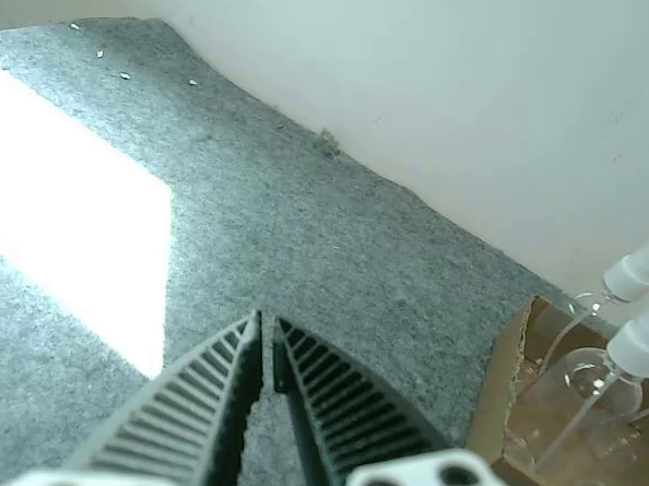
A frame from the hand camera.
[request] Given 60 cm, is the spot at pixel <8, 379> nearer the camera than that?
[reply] yes
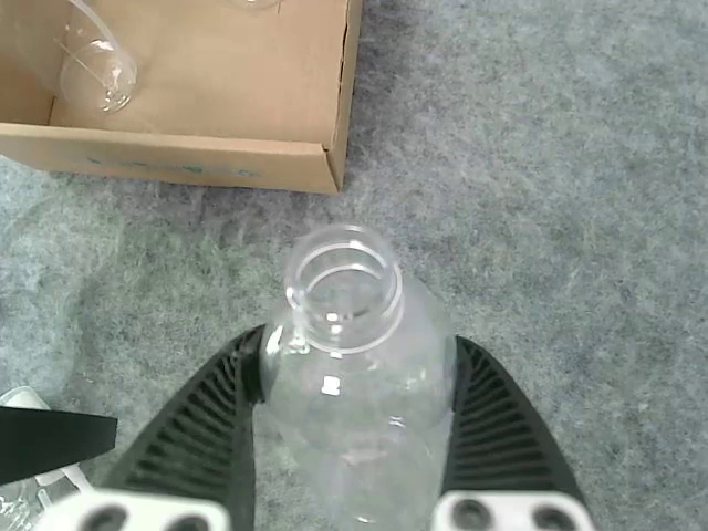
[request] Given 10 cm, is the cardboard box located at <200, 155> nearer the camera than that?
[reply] no
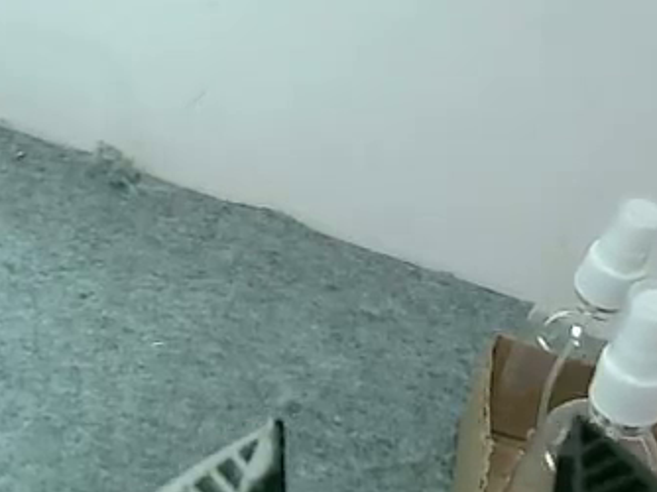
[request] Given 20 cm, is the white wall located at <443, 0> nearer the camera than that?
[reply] no
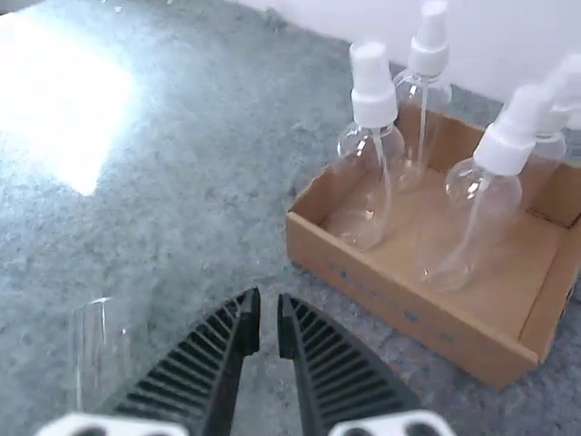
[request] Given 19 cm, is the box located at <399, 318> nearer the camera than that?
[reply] no
